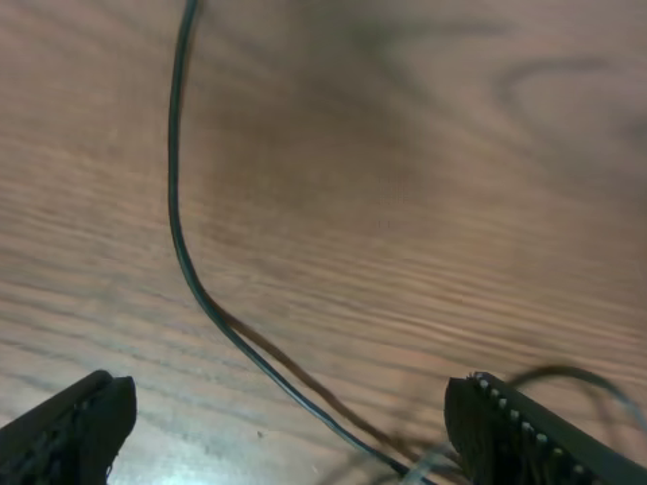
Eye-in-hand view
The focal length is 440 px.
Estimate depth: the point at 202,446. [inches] 8.8
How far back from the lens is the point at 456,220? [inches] 10.6
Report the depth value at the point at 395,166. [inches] 10.3
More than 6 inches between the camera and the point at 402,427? yes
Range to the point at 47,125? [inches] 8.4
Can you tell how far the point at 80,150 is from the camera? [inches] 8.5
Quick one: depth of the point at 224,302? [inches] 9.1
